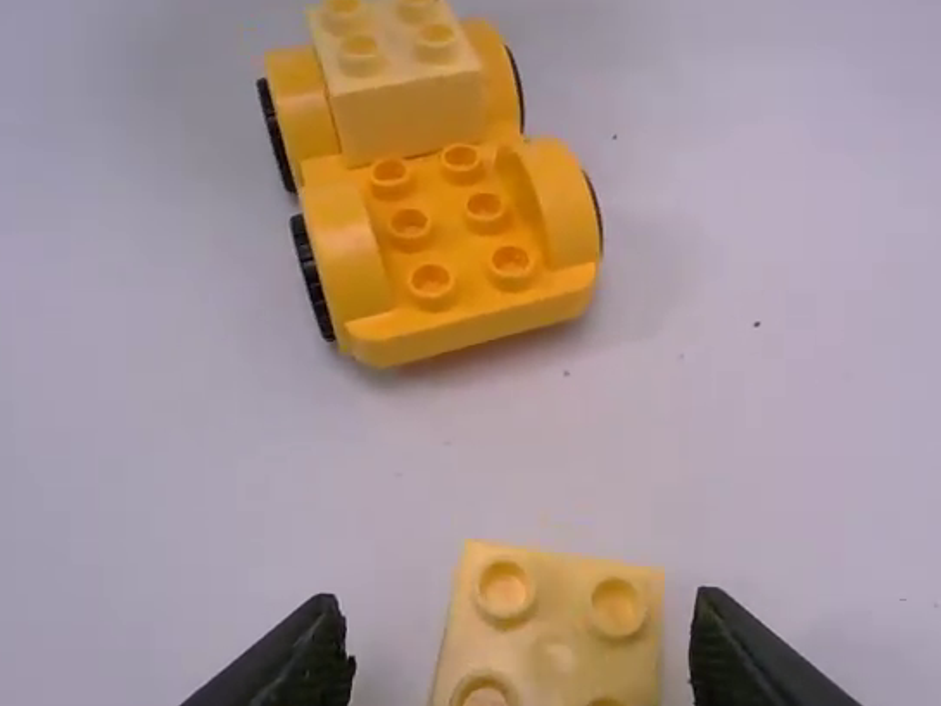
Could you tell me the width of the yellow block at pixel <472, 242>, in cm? 5.4 centimetres
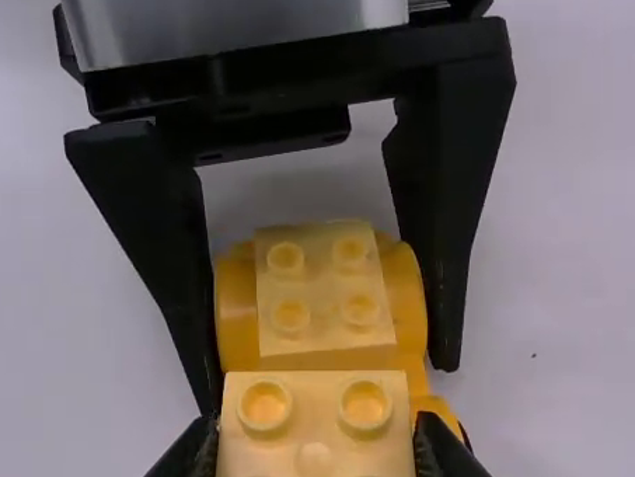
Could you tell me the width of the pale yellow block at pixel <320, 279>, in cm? 3.0 centimetres
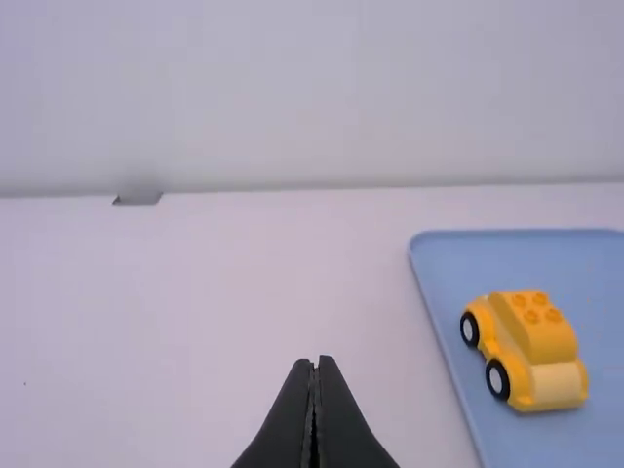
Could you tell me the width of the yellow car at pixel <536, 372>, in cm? 6.3 centimetres
